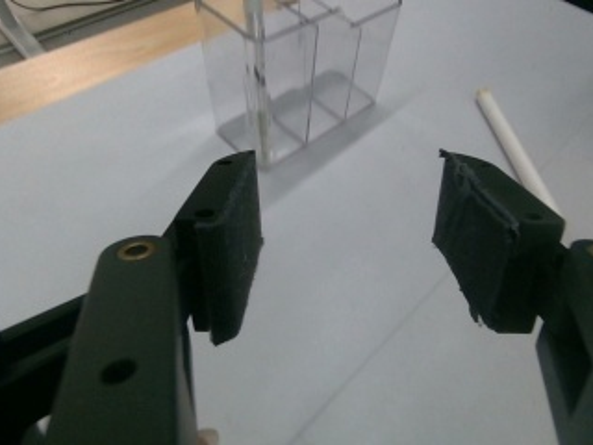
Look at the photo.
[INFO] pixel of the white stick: (512, 147)
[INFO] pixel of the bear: Can't see any bear
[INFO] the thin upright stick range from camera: 0.229 metres
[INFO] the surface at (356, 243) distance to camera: 0.255 metres
